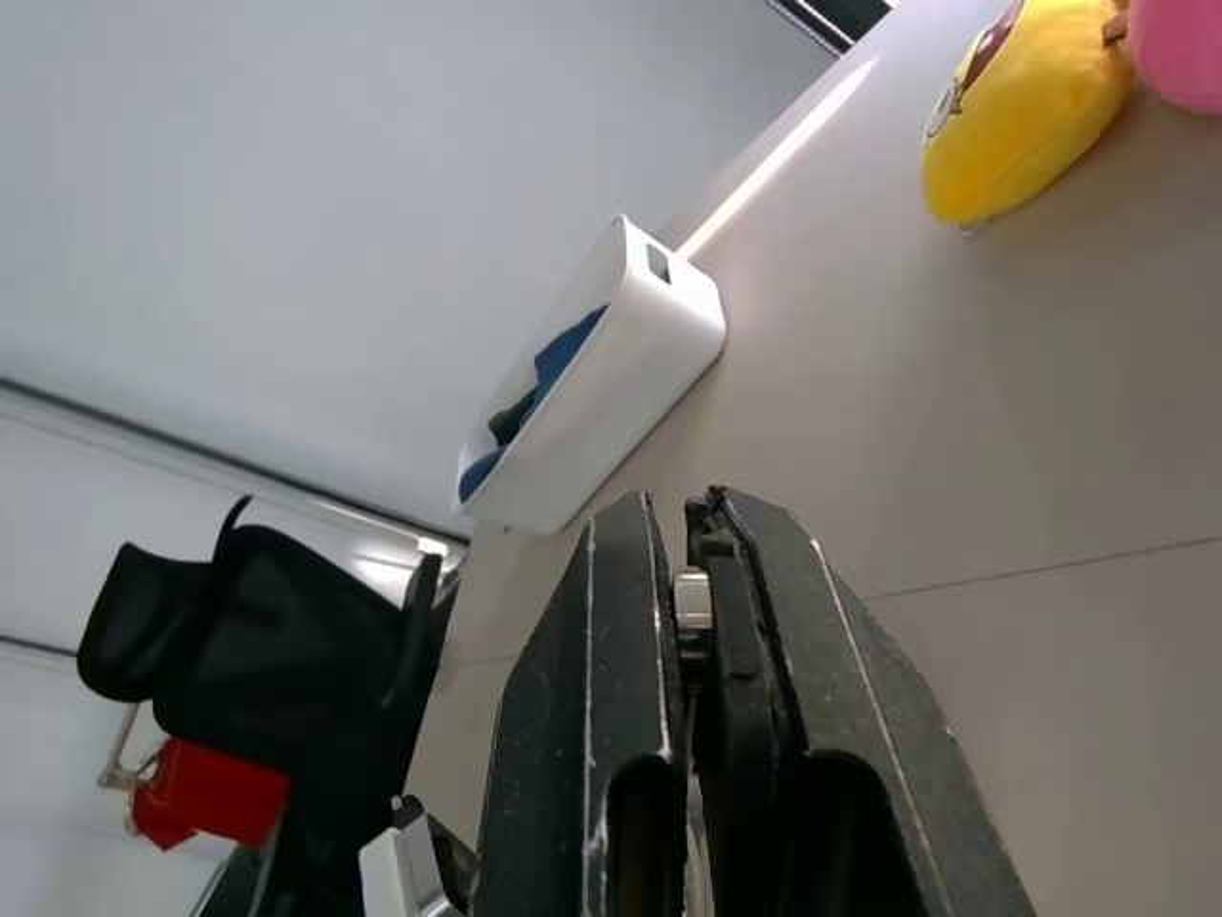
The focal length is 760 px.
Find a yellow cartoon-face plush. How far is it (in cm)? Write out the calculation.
Pixel: (1037, 86)
Opposite edges: (968, 55), (1076, 158)
Span in pixels = √((1076 − 968)² + (158 − 55)²) = 149 px
True span ≈ 5.3 cm
Distance from the camera = focal length × true span ÷ span in pixels = 760 × 5.3 ÷ 149 = 27.0 cm
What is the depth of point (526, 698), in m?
0.064
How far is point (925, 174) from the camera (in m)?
0.289
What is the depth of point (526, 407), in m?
0.575
